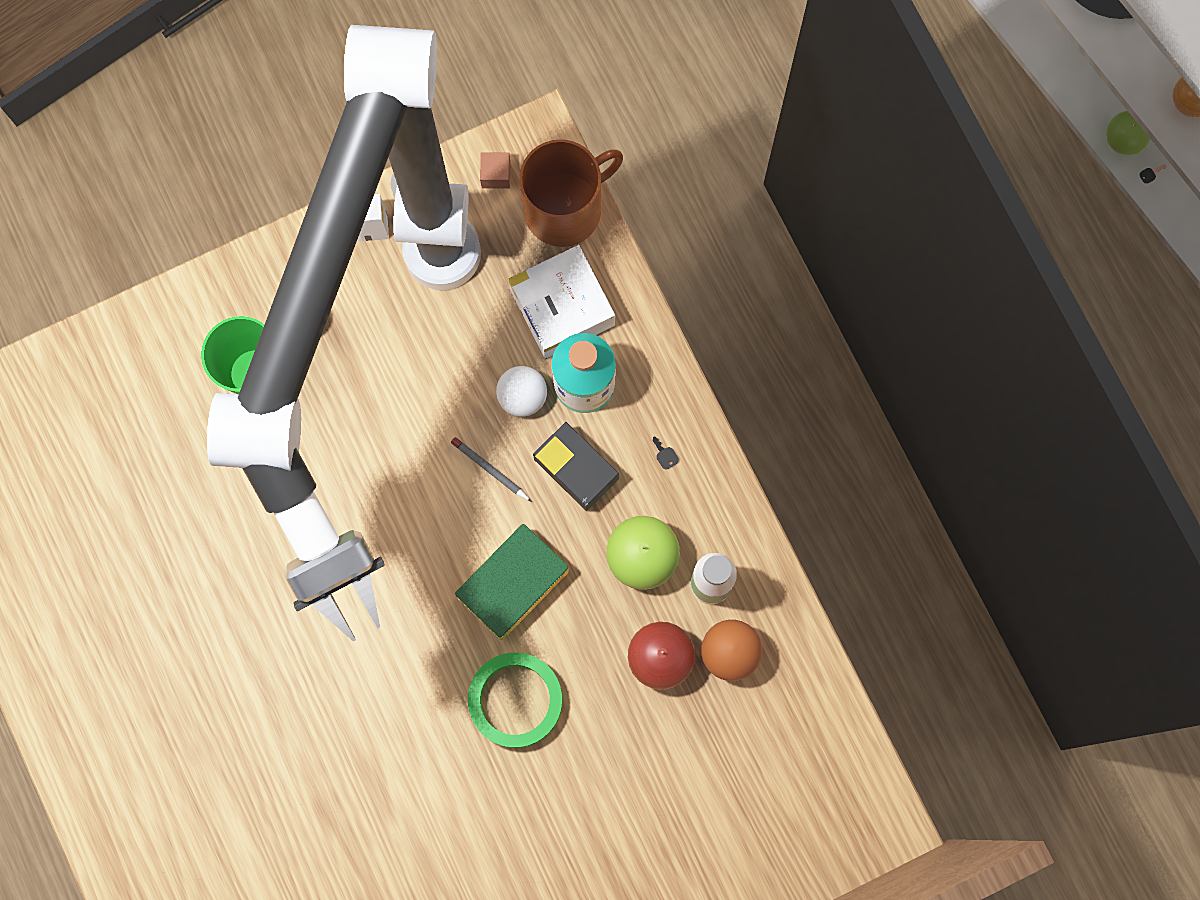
Work out how long the sponge seen at <512, 581> is. (in feet) Tell me briefly.
Answer: In real life, the sponge seen at <512, 581> is about 0.4 feet long.
Grasp planning: width of the ball seen at <731, 650>, in feet? Tell me briefly.
Answer: Edge to edge, the ball seen at <731, 650> spans 0.2 feet.
What is the depth value of the mug seen at <564, 190>, in feet? Tell me briefly.
Answer: From where the picture was taken, the mug seen at <564, 190> is about 7.8 feet away.
how wide the roll of tape seen at <493, 669> is, in feet? Tell me briefly.
Answer: The roll of tape seen at <493, 669> is approximately 0.3 feet in width.
